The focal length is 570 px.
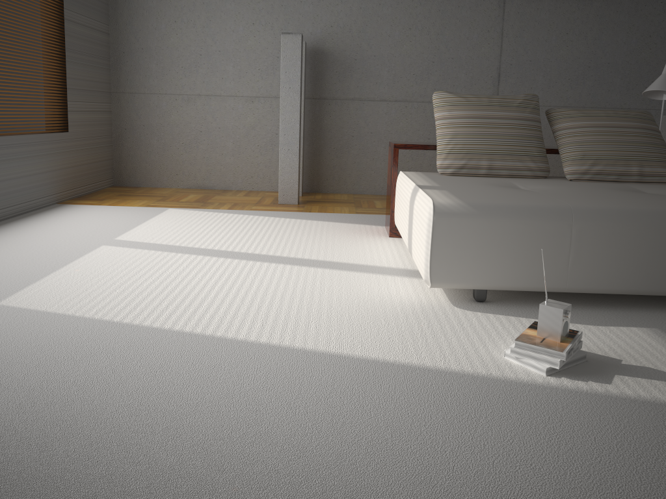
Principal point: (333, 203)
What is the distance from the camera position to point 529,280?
280 centimetres

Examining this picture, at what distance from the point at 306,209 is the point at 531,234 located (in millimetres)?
3057

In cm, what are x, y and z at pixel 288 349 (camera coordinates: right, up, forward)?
(-17, -57, 225)

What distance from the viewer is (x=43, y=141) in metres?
5.16

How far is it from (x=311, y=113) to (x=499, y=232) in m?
4.18

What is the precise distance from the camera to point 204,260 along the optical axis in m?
3.56

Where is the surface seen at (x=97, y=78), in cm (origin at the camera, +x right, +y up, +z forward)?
(-256, 136, 626)

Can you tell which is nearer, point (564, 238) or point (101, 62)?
point (564, 238)

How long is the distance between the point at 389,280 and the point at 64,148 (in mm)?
3828

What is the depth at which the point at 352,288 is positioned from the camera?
3.08 meters

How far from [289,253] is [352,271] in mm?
572

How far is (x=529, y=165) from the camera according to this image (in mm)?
3976

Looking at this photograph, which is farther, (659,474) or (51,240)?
(51,240)

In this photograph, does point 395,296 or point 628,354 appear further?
point 395,296

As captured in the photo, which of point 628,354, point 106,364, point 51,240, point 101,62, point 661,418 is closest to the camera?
point 661,418

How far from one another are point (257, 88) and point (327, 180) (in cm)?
134

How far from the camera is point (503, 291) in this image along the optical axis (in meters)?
3.11

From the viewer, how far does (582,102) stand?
21.6 ft

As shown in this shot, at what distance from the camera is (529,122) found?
410cm

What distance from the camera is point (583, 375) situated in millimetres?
2102

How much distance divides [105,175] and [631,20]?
243 inches

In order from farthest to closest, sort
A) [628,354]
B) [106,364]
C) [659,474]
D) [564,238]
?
[564,238]
[628,354]
[106,364]
[659,474]

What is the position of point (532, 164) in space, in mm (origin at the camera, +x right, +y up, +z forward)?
(1379, 274, 3978)
